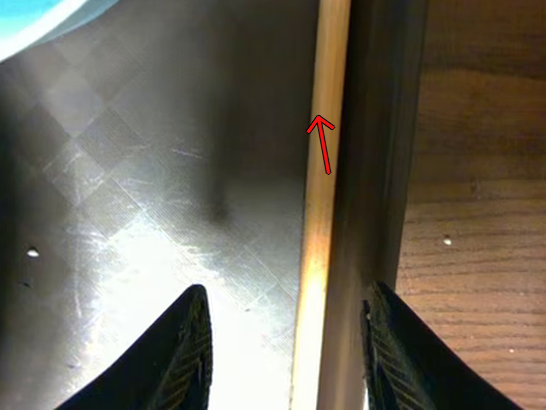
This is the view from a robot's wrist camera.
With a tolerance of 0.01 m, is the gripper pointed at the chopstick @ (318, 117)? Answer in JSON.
{"result": false}
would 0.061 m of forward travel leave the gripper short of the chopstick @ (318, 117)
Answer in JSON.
{"result": false}
